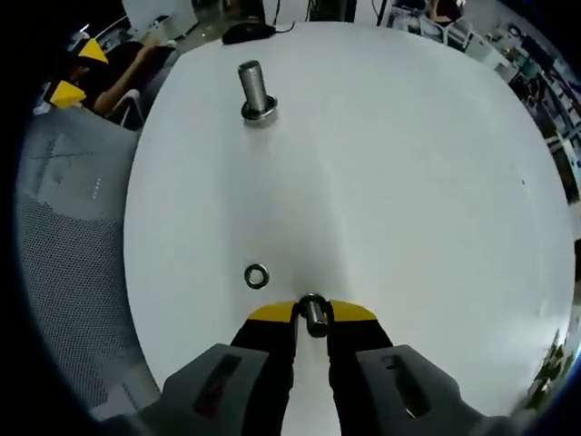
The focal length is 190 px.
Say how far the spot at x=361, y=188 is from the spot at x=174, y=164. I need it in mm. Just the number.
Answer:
190
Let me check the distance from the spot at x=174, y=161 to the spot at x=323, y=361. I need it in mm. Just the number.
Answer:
239
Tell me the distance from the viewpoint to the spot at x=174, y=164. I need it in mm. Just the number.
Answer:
165
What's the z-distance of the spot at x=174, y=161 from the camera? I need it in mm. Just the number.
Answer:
167
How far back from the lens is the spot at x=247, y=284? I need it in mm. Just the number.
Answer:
135
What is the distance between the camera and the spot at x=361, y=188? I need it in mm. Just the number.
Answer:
154
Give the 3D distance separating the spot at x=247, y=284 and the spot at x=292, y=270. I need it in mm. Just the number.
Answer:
37
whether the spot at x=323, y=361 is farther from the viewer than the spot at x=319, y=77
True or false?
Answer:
False.
